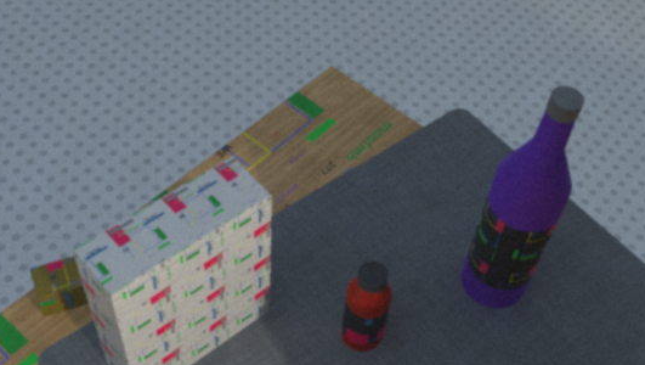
### How far does the camera sit from the box seen at [180, 275]? Reply in plain English.
The depth is 76.4 cm.

### What's the distance to the bottle seen at [522, 207] from the camera position? Reply in plain English.
Maybe 82.2 cm.

### Of the spot at [474, 203] and the spot at [541, 196], which has the smaller depth? Reply in plain English.
The spot at [541, 196] sits closer.

